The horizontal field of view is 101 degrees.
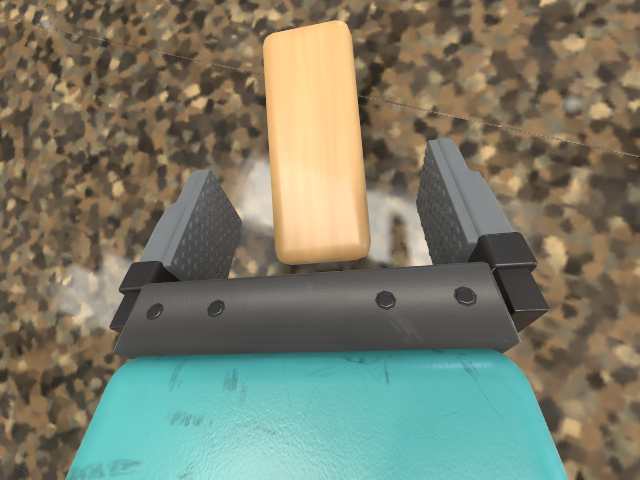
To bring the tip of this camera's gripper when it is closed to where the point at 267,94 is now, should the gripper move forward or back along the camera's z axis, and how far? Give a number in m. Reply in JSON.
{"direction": "forward", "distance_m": 0.028}

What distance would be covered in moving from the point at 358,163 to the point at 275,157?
0.048 meters

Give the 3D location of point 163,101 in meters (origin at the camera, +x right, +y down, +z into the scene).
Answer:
(-0.127, -0.113, 0.214)

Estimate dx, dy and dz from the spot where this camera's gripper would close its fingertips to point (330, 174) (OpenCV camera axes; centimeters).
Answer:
(0.6, -1.0, 1.6)

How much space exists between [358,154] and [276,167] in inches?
1.85

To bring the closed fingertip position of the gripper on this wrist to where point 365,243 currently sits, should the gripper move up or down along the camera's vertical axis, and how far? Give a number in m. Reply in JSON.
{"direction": "down", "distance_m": 0.028}

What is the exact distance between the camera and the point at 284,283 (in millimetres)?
70

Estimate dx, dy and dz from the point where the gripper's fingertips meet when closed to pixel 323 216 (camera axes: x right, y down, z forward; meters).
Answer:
(0.002, 0.013, 0.015)

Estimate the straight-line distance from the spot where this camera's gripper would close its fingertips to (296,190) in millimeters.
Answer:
23

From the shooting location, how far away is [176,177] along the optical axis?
20.6 cm

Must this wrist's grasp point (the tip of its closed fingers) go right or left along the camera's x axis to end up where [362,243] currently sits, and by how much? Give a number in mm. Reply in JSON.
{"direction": "right", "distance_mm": 23}

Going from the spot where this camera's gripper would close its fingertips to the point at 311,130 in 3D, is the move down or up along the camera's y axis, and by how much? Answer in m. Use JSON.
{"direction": "up", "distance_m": 0.036}

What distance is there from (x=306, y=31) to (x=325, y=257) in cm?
13.3

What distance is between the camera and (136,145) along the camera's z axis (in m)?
0.214

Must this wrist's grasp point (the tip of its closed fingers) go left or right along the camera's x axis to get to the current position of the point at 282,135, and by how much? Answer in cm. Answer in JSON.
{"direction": "left", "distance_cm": 2.1}

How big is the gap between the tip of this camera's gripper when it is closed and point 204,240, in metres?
0.058

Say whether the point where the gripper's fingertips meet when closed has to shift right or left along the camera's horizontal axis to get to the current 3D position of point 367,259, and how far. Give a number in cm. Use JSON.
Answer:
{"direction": "right", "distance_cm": 3.3}

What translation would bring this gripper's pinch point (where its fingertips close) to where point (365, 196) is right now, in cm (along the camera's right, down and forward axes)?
(2.6, 0.1, 1.9)

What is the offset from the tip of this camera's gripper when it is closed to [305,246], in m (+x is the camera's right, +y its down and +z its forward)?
(-0.008, 0.029, 0.015)

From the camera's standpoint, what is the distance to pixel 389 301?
0.203 ft
